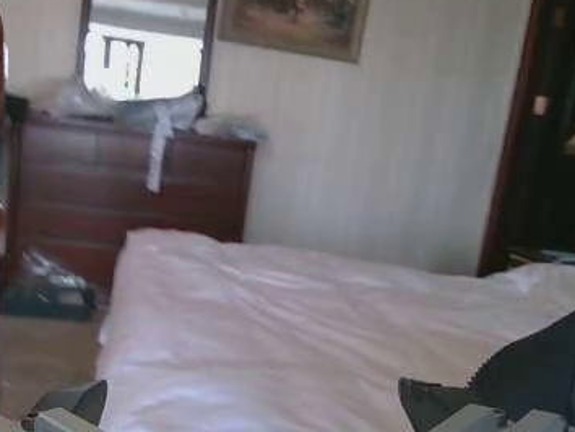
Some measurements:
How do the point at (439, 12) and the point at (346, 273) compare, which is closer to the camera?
the point at (346, 273)
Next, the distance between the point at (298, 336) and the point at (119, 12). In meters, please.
about 2.81 m
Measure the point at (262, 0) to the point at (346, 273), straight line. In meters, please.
about 2.37 m
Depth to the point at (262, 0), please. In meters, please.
about 3.56 m
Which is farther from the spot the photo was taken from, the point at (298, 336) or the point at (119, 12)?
the point at (119, 12)
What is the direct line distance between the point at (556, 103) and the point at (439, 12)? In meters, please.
about 0.86 m
